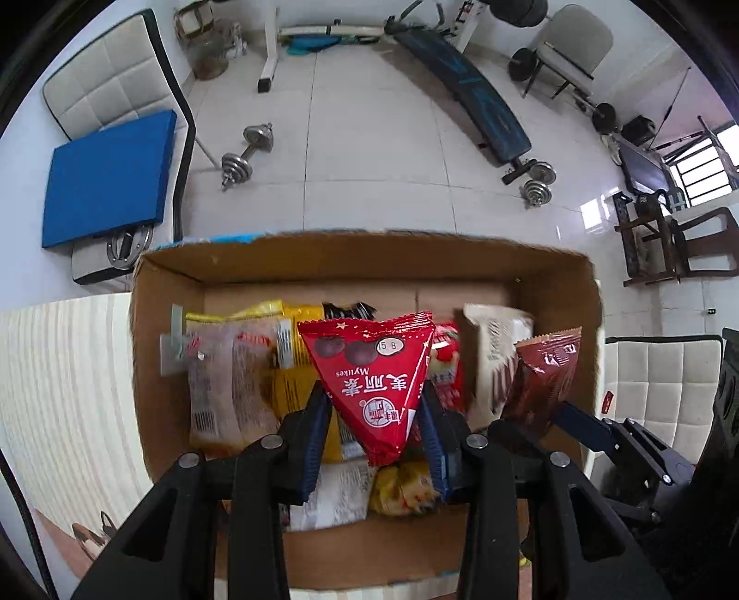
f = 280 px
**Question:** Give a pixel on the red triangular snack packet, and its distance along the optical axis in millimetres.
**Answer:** (370, 374), 103 millimeters

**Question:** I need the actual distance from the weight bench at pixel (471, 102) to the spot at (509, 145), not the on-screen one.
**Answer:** 265 millimeters.

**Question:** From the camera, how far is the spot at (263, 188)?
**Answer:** 970 millimeters.

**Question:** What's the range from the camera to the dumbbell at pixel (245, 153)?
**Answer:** 919 millimeters.

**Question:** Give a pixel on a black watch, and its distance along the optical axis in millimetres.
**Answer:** I can't answer that: there isn't a black watch in the photo.

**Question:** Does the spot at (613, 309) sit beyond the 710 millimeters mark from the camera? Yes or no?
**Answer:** Yes.

